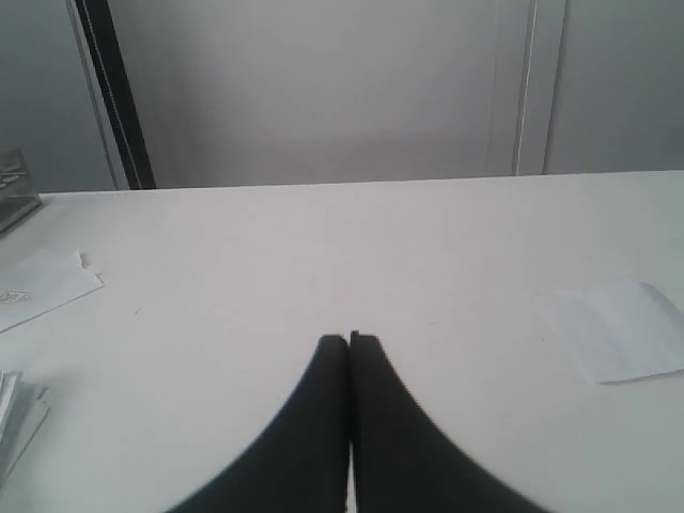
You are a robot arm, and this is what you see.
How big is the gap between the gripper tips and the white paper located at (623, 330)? approx. 15.6 in
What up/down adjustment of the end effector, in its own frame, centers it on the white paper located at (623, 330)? 6.2 in down
